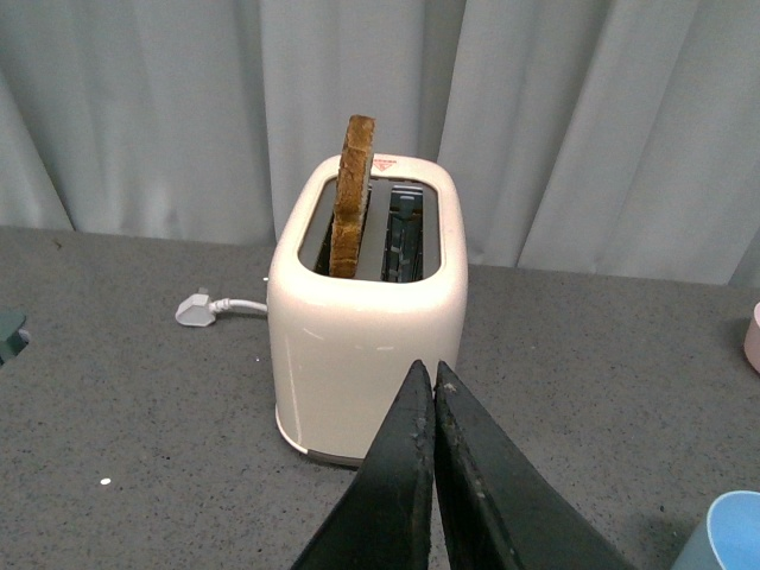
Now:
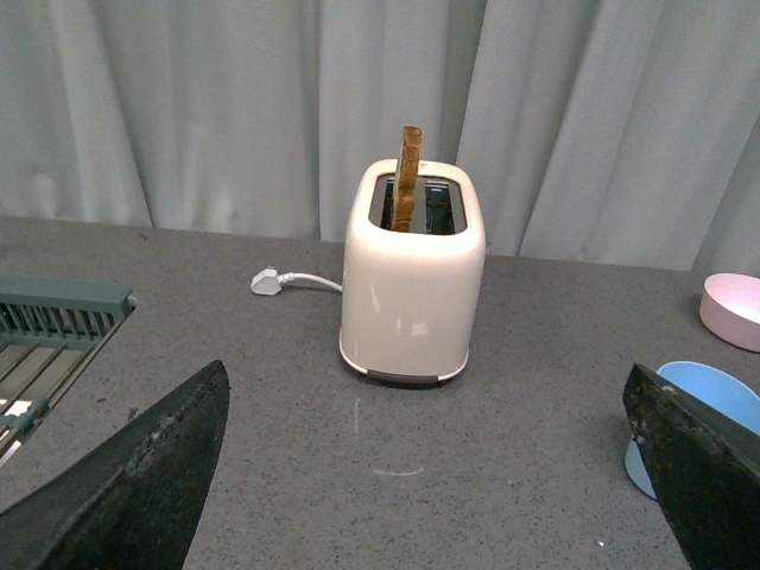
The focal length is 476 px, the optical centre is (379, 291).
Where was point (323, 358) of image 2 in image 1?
[257, 421]
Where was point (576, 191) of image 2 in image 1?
[591, 191]
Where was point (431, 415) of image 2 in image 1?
hidden
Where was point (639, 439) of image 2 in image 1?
on the gripper
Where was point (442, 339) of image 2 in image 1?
hidden
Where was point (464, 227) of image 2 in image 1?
[437, 265]
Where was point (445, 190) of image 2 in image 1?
[419, 198]
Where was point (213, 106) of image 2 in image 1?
[128, 81]
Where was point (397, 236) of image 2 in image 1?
[337, 285]
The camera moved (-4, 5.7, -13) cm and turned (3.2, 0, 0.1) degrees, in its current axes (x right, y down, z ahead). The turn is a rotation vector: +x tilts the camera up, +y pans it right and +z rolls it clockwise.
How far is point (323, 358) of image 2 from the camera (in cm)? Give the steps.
In image 1: (257, 421)
Lens distortion: small
With the camera's turn undone = (257, 421) rotated by (-3.2, 0, -0.1) degrees = (255, 450)
Shift in y = 450 − 358 = 92 px
Pixels from centre = 450 − 291 = 159 px
Depth = (focal length × move down − pixels from centre × move ahead) / shift = (476 × 5.7 − 159 × (-13)) / 92 = (2713.2 − (-2067)) / 92 = 4780.2 / 92 = 52.0 cm
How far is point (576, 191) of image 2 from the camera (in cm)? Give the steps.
In image 1: (591, 191)
Lens distortion: small
With the camera's turn undone = (591, 191) rotated by (-3.2, 0, -0.1) degrees = (589, 218)
Shift in y = 218 − 191 = 27 px
Pixels from centre = 218 − 291 = -73 px
Depth = (focal length × move down − pixels from centre × move ahead) / shift = (476 × 5.7 − (-73) × (-13)) / 27 = (2713.2 − 949) / 27 = 1764.2 / 27 = 65.3 cm
